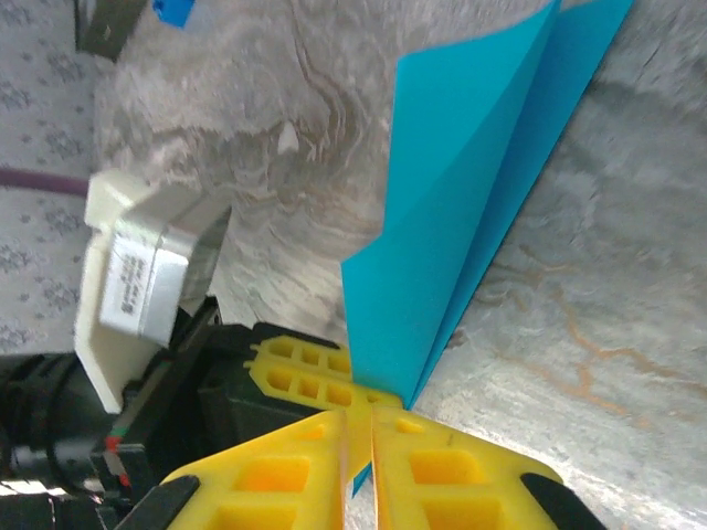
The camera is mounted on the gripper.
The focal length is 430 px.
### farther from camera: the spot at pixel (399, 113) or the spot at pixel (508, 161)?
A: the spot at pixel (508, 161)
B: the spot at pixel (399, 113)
B: the spot at pixel (399, 113)

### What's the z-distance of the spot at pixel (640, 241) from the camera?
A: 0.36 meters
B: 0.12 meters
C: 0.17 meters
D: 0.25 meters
B: 0.12 meters

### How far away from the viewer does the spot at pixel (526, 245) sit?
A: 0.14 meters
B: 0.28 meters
A: 0.14 meters

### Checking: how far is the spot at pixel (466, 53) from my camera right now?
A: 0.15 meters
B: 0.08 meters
A: 0.15 meters

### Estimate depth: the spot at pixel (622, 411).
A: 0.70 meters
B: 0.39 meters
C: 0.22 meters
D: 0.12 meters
D: 0.12 meters

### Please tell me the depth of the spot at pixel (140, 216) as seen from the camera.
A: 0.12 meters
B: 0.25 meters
A: 0.12 meters

